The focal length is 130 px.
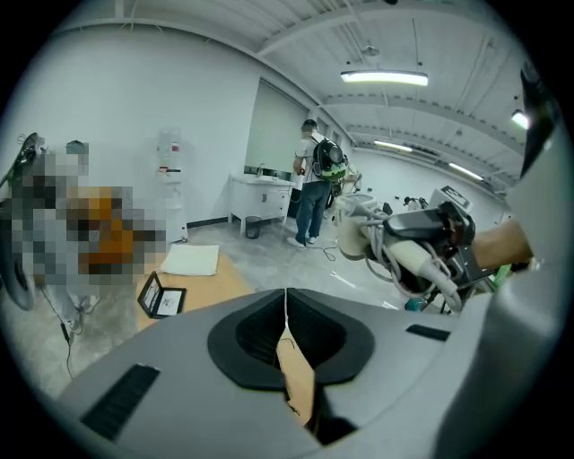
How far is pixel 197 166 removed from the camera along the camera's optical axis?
56.06 inches

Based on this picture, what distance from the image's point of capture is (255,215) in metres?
1.88

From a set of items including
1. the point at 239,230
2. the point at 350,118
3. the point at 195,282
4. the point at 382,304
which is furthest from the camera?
the point at 350,118

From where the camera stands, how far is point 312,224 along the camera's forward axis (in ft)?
6.00

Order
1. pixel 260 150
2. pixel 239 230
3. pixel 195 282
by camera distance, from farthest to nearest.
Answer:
pixel 260 150 > pixel 239 230 > pixel 195 282

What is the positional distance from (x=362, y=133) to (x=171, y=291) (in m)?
4.94

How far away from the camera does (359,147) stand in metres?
4.28

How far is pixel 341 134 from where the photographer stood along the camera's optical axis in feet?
11.82

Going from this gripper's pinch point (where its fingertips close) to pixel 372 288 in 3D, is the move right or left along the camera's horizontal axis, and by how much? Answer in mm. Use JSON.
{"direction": "right", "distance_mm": 932}

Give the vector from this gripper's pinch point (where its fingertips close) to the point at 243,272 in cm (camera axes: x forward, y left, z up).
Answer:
(108.0, 40.5, -38.2)

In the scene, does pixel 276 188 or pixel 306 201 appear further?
pixel 276 188

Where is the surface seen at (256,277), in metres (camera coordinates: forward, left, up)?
(1.165, 0.274, -0.473)

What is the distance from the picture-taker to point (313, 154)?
4.449 feet

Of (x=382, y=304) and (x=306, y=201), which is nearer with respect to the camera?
(x=382, y=304)

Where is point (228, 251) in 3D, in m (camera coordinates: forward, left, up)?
(1.413, 0.639, -0.290)

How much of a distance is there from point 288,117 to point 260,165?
1246mm

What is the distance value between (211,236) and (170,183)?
791 millimetres

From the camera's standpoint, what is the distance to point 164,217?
3.667ft

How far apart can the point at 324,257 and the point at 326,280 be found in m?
0.40

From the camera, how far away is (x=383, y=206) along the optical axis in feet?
10.04

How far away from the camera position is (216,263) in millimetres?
645

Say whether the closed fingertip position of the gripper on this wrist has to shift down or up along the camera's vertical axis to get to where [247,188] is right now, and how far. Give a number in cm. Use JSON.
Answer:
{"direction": "up", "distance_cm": 50.5}

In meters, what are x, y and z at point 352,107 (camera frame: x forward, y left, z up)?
(2.318, -1.486, 2.680)

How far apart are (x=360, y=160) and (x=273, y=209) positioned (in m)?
4.38

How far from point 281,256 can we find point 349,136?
4606 mm

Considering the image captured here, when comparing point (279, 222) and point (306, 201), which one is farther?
point (279, 222)

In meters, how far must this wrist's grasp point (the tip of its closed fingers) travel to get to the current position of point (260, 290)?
1.07
